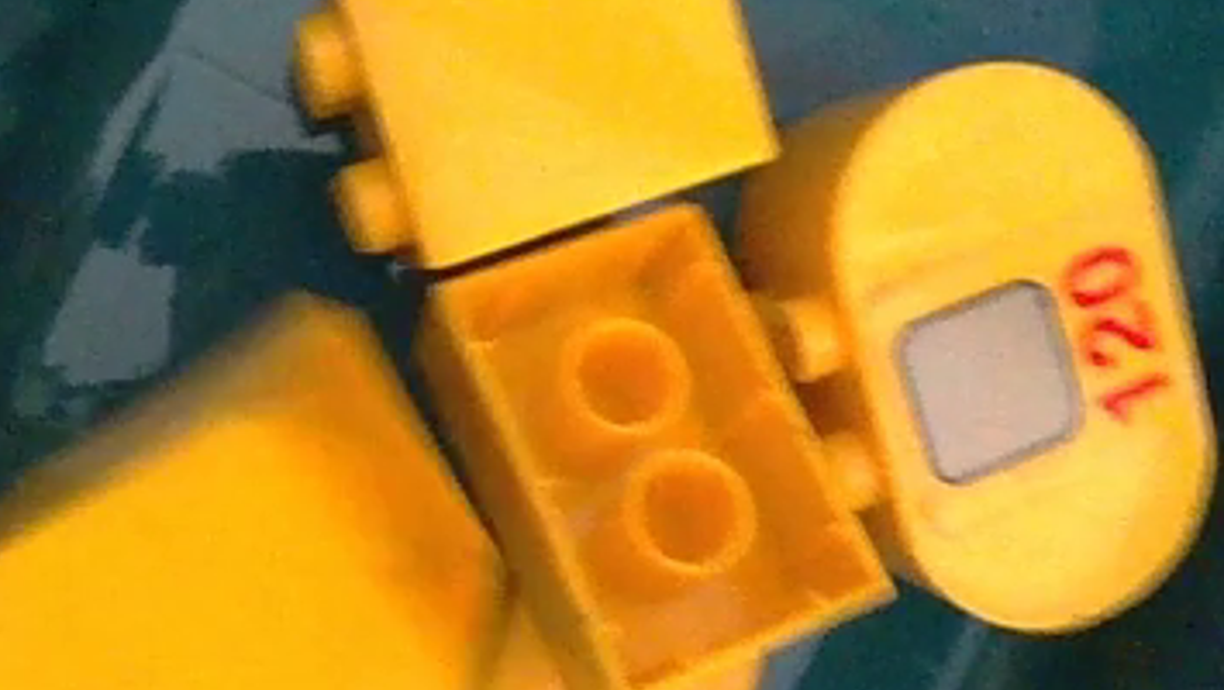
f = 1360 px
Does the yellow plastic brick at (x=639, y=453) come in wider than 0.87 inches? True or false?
true
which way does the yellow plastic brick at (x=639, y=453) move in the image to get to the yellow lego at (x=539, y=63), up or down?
up
